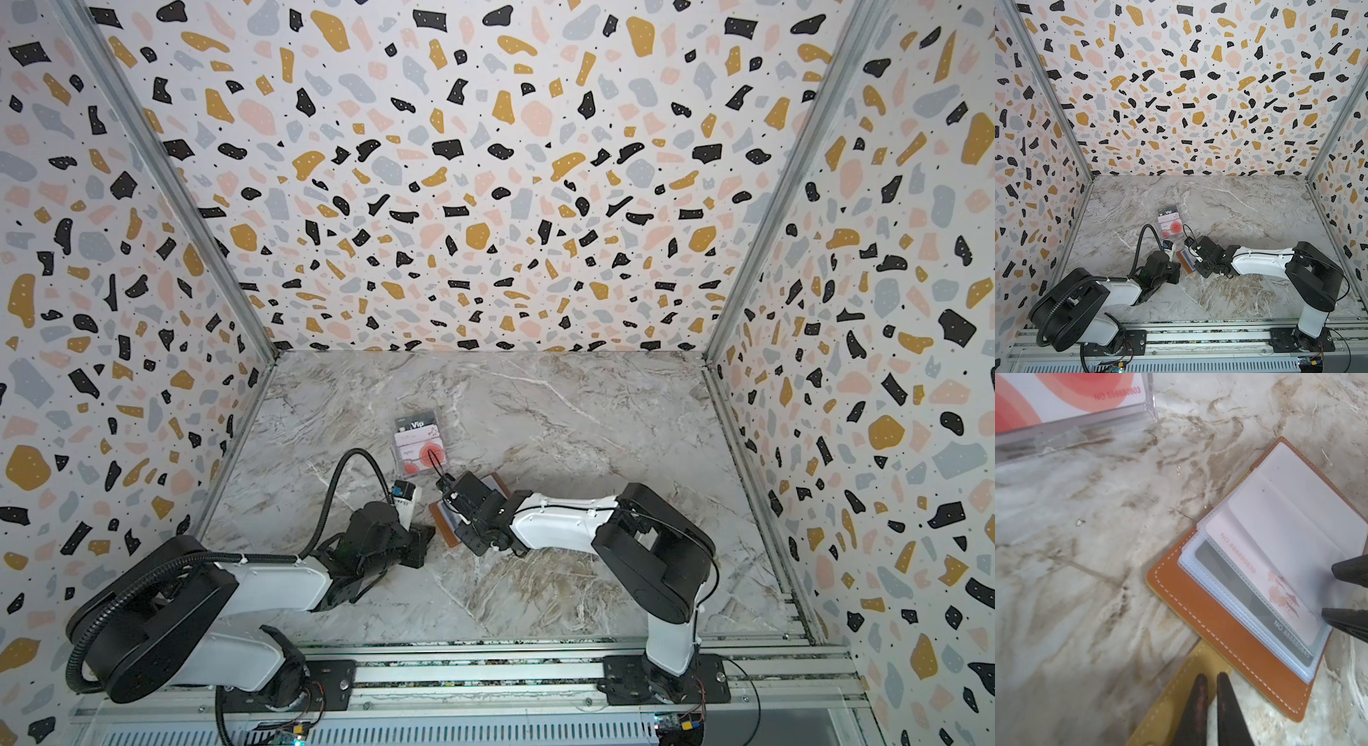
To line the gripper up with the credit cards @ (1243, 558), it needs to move two centimetres to the right.
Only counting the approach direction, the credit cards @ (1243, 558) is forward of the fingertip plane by four centimetres.
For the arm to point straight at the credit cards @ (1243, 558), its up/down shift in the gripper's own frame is four centimetres up.
